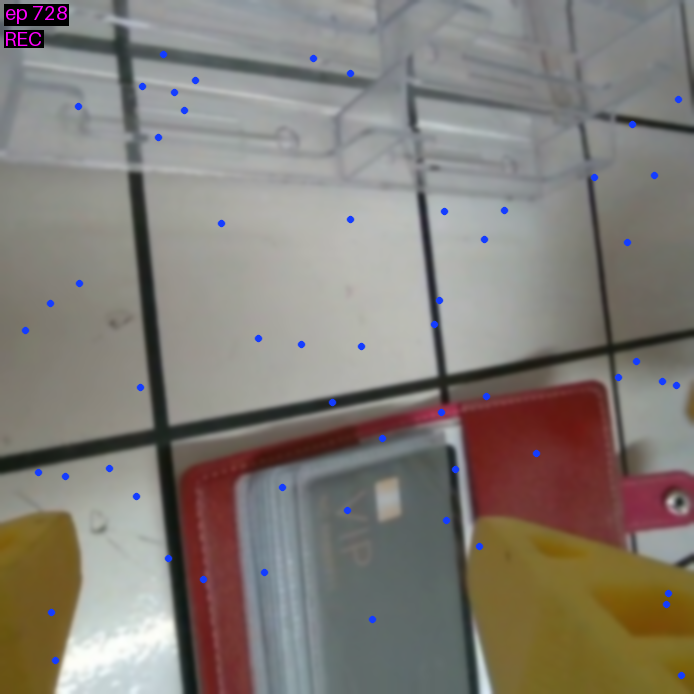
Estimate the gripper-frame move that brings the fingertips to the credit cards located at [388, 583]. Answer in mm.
33 mm to the right, then 74 mm down, then 56 mm forward
